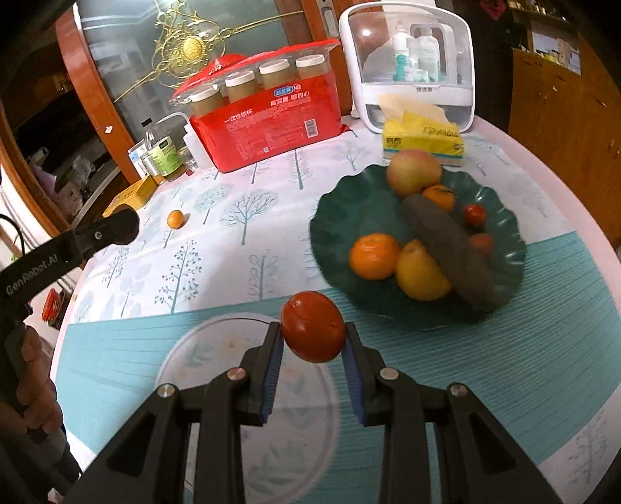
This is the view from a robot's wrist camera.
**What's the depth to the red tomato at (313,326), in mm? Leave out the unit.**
101

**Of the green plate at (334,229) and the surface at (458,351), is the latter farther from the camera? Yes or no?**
no

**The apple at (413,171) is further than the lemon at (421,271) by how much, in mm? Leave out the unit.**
61

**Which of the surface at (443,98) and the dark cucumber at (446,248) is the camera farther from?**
surface at (443,98)

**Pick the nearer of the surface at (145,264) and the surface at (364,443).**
surface at (364,443)

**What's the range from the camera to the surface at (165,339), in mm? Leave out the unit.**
241

